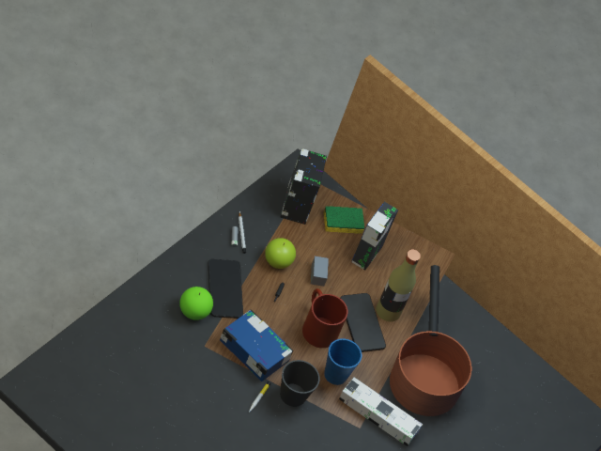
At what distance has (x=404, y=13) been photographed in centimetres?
724.6

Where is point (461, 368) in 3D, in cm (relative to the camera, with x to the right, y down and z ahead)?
(36.7, 32.6, 532.1)

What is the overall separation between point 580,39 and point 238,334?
248.5 cm

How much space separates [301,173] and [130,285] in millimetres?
478

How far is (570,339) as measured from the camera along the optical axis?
566.5 cm

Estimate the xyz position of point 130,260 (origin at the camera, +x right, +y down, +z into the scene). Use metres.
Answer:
(-0.471, 0.098, 6.485)

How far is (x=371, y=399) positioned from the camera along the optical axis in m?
5.227

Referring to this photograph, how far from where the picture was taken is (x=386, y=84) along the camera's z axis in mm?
5611

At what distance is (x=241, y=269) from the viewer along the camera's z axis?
17.726 ft

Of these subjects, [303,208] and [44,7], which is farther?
[44,7]

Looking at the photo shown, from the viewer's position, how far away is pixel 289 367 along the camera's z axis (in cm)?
519.7

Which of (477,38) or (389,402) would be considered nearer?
(389,402)

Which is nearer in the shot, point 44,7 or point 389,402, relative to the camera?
point 389,402

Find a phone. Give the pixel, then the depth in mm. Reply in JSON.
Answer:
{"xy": [363, 322], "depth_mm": 5381}

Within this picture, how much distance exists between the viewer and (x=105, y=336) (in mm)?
5215

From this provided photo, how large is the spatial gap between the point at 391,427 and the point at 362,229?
0.544 meters

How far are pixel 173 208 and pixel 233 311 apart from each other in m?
1.341

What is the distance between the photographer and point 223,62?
274.49 inches
